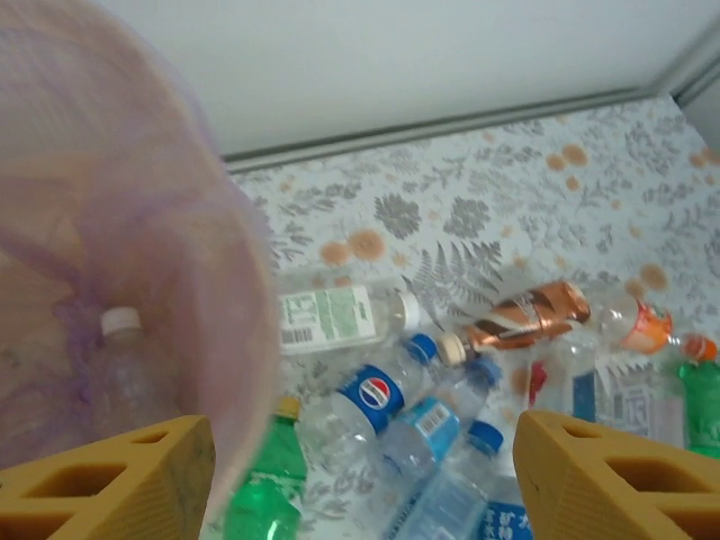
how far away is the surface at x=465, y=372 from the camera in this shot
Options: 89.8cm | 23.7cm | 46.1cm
46.1cm
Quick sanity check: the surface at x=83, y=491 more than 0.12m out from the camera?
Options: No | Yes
No
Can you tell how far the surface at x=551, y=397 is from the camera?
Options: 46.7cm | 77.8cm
46.7cm
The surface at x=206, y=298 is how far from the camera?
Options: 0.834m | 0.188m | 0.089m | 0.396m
0.188m
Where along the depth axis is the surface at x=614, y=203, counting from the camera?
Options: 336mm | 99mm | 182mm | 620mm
620mm
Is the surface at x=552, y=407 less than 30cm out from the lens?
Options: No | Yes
No
